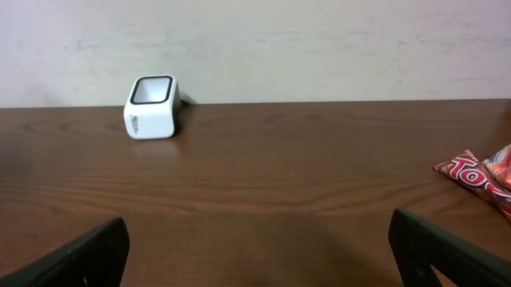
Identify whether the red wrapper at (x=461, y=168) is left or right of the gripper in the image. right
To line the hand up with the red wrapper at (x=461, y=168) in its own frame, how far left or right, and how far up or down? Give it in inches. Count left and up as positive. -11.2, -4.2
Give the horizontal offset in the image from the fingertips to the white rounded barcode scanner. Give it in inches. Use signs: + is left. 6.9
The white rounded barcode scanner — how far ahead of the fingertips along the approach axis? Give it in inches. 14.4
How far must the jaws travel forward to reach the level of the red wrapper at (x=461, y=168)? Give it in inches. 9.2
